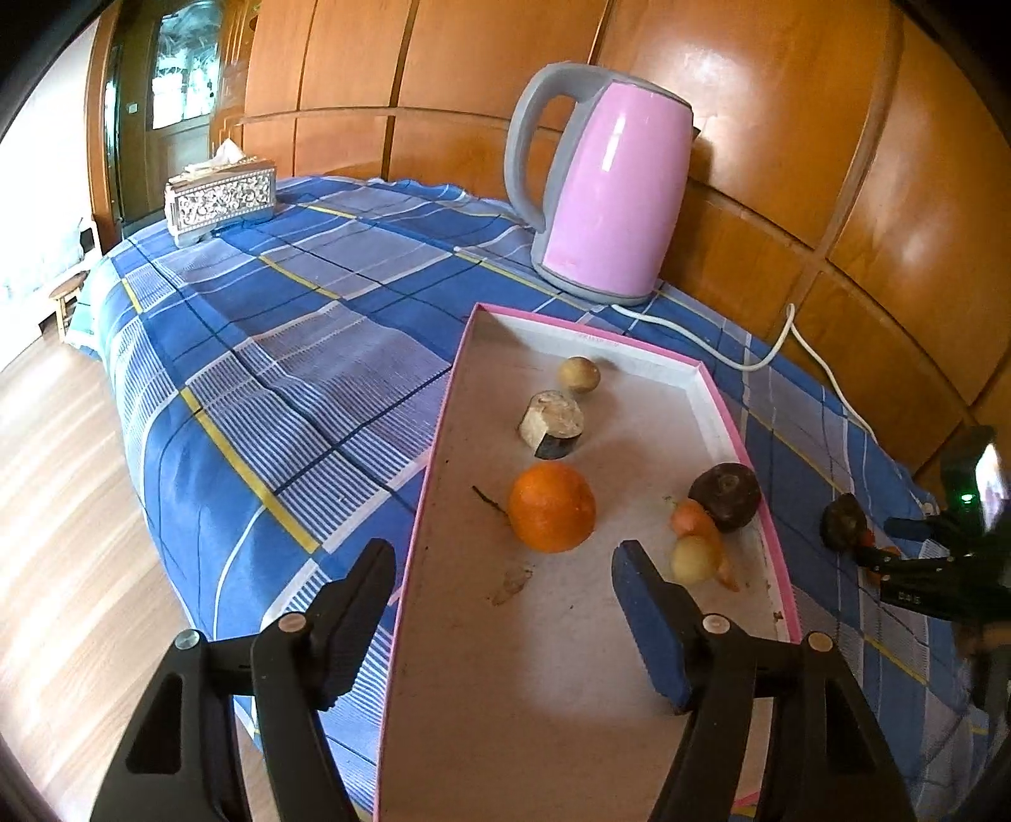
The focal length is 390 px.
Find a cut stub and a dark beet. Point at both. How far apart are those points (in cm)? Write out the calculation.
Cut stub: at (553, 420), depth ≈ 20.5 cm
Dark beet: at (728, 492), depth ≈ 19.2 cm
Offset across the image ≈ 10.8 cm
Depth offset = 20.5 - 19.2 = 1.3 cm
Straight-line distance = √(offset across the image² + depth offset²) = √(10.8² + 1.3²) = 10.9 cm
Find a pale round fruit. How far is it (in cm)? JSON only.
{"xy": [577, 375], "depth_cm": 24.6}
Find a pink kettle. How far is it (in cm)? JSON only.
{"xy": [605, 220], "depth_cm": 31.5}
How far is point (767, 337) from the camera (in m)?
0.445
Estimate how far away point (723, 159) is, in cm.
34.3
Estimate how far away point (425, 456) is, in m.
0.202
